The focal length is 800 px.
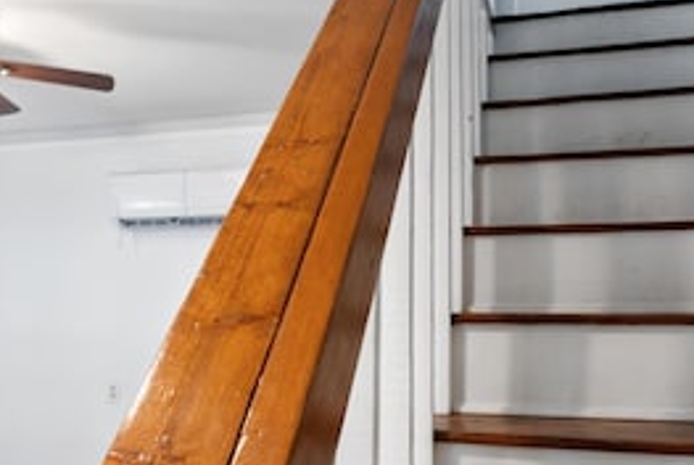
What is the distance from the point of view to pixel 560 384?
1.51m

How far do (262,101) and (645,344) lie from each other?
2608 mm

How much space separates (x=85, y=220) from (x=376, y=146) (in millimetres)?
3799

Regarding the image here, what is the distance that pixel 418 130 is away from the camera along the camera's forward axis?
46.2 inches

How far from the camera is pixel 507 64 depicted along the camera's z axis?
8.46 ft

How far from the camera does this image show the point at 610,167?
1.96 m

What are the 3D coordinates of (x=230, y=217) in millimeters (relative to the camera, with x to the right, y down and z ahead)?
(-86, -10, 595)

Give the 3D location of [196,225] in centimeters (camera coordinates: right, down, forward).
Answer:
(-76, -3, 404)

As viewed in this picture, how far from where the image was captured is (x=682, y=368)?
148cm

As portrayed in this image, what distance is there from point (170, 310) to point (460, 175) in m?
2.69

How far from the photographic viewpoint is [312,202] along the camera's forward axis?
0.60m

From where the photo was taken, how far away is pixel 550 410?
1500 mm

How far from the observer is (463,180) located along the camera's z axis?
1779mm

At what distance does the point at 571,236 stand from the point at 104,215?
300cm

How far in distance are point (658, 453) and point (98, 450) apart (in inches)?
135

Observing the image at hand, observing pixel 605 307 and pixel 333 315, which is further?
pixel 605 307

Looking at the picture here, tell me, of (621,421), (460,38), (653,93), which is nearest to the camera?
(621,421)

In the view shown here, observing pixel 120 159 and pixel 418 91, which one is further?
pixel 120 159

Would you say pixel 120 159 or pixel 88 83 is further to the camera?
pixel 120 159

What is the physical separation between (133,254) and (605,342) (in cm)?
305

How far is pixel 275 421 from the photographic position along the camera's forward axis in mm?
453

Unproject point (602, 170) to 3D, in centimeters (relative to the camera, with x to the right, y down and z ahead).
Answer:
(62, -15, 196)

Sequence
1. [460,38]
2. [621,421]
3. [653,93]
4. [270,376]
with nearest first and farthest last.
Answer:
[270,376], [621,421], [460,38], [653,93]
